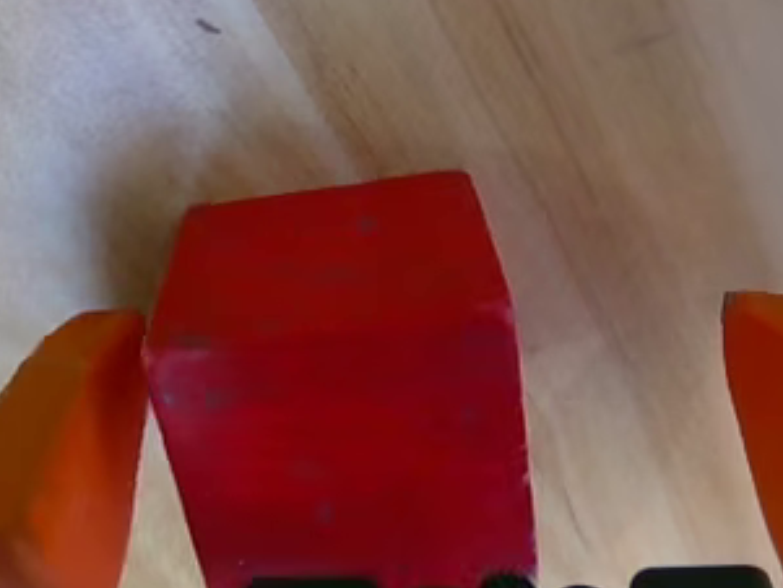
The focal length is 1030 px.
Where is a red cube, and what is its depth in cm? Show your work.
Location: (334, 365)
Endpoints: (160, 423), (518, 373)
Apparent span = √((518 - 160)² + (423 - 373)²) = 361 px
Physical span ≈ 3.8 cm
Distance from the camera = focal length · physical span / apparent span = 1030 · 3.8 / 361 = 10.8 cm
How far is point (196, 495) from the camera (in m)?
0.113
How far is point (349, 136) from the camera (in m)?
0.140
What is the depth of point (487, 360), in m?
0.106
